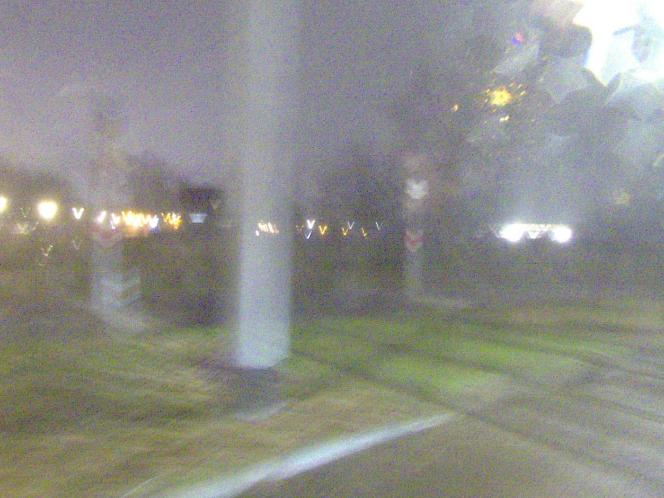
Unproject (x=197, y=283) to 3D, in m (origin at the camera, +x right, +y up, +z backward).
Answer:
(-4.00, -0.98, -15.33)

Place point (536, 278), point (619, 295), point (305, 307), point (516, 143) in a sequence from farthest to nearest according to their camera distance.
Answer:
1. point (516, 143)
2. point (536, 278)
3. point (619, 295)
4. point (305, 307)

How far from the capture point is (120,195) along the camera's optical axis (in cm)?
924

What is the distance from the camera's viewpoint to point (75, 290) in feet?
36.5

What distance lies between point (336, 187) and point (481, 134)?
1227 inches

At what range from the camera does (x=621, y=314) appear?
11229 millimetres

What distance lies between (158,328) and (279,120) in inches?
189

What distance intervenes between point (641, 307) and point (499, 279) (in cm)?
541

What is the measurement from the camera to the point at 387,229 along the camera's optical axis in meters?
51.5

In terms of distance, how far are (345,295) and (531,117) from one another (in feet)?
38.1

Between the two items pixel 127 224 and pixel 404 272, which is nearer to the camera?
pixel 127 224

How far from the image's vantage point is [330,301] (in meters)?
12.2

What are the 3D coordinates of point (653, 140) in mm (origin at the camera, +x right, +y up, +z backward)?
(14766, 4852, -25822)

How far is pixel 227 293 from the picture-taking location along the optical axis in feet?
41.9

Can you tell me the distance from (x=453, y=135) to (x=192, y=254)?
1563 centimetres

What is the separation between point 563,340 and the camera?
26.5ft

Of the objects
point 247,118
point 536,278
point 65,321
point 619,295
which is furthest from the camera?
point 536,278

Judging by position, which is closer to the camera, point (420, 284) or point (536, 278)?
point (420, 284)

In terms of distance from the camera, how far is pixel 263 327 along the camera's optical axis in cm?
839

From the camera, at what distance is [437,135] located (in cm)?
2305

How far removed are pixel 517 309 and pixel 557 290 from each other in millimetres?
4314

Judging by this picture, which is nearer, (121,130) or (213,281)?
(121,130)

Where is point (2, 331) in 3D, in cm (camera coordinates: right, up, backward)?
(-457, -111, -693)
